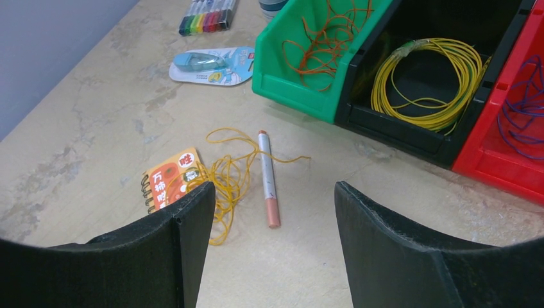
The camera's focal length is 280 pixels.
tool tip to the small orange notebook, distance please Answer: The gap from the gripper tips to the small orange notebook is around 25.2 cm.
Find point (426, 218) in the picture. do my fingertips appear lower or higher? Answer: In the picture, the fingertips appear higher than point (426, 218).
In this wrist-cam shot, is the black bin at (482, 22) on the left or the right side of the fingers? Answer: The lateral correction needed for the black bin is to the right.
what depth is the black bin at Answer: Relative to the camera, the black bin sits at a depth of 29.5 cm.
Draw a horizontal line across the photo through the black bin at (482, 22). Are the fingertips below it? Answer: Yes.
